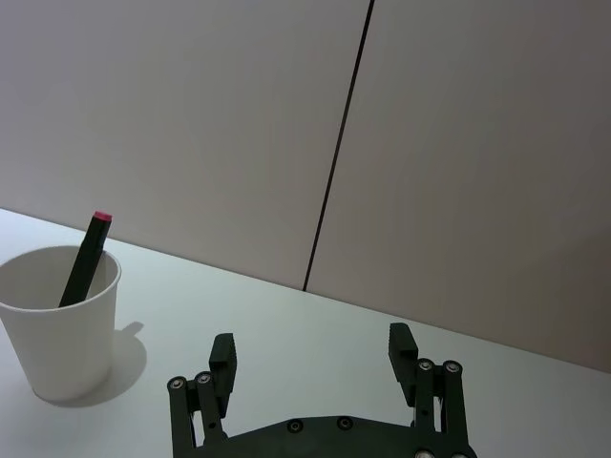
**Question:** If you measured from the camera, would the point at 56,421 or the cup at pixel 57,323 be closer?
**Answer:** Looks like the cup at pixel 57,323.

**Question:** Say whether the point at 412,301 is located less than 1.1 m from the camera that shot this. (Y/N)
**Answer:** Y

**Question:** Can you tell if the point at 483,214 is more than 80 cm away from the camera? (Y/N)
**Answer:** N

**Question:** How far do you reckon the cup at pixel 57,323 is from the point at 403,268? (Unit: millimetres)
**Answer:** Just about 369 mm.

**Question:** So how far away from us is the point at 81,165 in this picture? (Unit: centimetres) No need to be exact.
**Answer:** Somewhere near 51 cm.

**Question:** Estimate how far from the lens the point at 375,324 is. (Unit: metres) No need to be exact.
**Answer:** Roughly 0.49 m.

